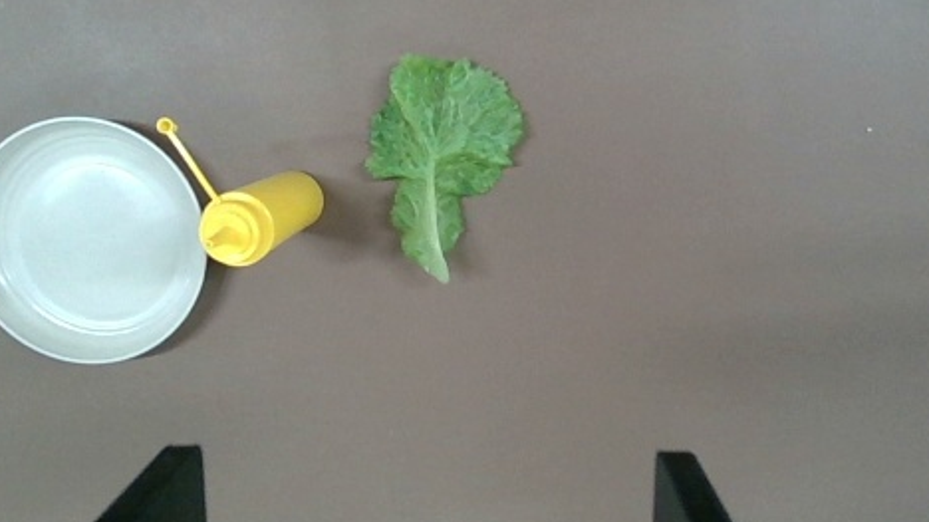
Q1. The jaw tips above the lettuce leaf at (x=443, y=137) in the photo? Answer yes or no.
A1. no

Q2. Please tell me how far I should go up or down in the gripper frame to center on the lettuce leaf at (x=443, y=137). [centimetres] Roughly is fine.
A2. 5 cm up

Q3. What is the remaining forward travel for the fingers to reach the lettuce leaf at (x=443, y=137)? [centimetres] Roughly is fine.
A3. about 44 cm

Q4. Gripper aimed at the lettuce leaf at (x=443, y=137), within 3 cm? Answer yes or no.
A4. no

